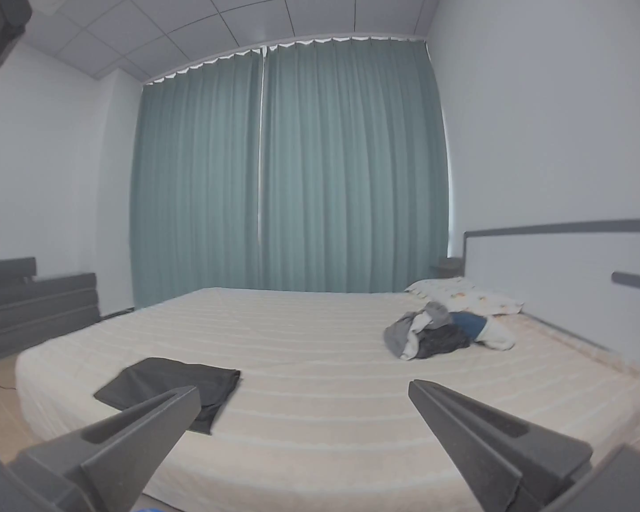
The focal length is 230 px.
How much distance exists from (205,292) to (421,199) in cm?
193.6

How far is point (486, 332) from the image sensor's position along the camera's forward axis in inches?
26.28

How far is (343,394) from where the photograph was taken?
46.9 centimetres

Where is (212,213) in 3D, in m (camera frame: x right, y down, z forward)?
(-1.025, -0.418, 2.054)

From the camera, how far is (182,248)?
2.09 m

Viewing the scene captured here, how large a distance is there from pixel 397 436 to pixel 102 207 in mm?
2887

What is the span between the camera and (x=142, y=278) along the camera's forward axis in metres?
2.14

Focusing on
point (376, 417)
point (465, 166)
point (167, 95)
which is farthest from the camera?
point (167, 95)

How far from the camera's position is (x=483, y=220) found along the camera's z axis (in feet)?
4.59

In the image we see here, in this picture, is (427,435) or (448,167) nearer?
(427,435)

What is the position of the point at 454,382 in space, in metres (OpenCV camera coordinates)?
(0.349, 0.313, 0.493)

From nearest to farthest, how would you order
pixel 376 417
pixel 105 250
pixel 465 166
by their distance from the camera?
pixel 376 417 → pixel 465 166 → pixel 105 250

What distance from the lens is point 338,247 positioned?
1994 mm

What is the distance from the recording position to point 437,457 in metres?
0.27

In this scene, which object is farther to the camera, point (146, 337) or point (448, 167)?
point (448, 167)

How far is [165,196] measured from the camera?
2083mm

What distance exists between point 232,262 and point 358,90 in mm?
2022

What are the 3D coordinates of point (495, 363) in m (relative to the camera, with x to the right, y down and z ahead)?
(0.536, 0.308, 0.557)

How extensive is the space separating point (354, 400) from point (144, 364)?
1.817 ft

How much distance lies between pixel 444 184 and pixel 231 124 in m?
2.07

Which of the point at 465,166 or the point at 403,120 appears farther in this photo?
the point at 403,120

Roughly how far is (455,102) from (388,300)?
1711mm

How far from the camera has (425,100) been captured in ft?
6.08
